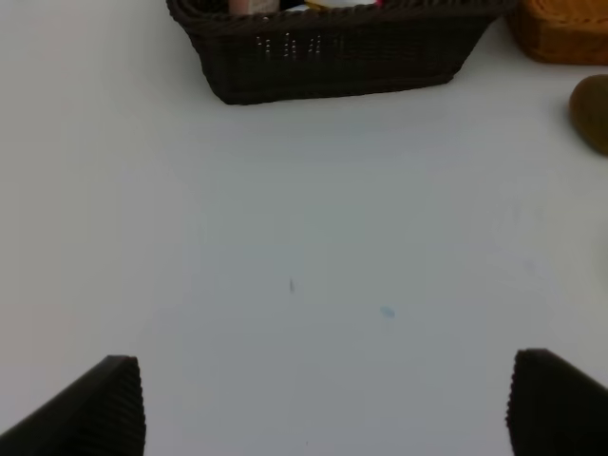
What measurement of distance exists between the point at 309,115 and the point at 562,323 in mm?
279

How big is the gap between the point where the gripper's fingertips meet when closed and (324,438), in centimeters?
25.8

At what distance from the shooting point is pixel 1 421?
0.351 metres

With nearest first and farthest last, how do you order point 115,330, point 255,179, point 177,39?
point 115,330 < point 255,179 < point 177,39

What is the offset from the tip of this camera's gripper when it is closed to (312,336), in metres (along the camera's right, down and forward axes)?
(-0.001, 0.044, 0.278)

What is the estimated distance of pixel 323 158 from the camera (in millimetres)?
506

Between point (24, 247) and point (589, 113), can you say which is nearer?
point (24, 247)

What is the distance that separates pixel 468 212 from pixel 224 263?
20.7cm

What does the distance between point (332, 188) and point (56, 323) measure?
0.233 m

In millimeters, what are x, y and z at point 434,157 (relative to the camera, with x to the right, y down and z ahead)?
(113, -65, 518)

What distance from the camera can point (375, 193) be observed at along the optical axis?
48.6 cm

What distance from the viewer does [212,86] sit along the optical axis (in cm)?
51.7

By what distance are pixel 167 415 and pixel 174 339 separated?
0.169 ft

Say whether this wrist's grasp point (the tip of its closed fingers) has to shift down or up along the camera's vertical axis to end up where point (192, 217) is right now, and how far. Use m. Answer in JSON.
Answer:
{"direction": "up", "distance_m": 0.040}

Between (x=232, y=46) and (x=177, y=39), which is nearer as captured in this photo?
(x=232, y=46)

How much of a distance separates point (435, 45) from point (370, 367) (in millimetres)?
292

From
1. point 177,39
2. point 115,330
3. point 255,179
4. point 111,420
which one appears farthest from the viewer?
point 177,39

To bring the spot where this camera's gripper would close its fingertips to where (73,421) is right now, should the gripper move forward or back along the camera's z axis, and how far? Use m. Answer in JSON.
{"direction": "back", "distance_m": 0.031}

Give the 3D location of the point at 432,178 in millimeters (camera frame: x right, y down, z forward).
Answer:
(108, -45, 503)

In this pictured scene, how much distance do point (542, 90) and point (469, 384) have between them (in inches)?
13.37

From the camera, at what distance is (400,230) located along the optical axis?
465 millimetres

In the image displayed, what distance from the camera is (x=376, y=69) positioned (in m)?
0.526

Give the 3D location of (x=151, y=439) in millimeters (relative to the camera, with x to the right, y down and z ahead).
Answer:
(-95, 127, 352)

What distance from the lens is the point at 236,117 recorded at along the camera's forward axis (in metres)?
0.527

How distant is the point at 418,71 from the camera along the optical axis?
54.2cm

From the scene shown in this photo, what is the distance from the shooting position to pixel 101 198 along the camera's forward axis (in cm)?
45.9
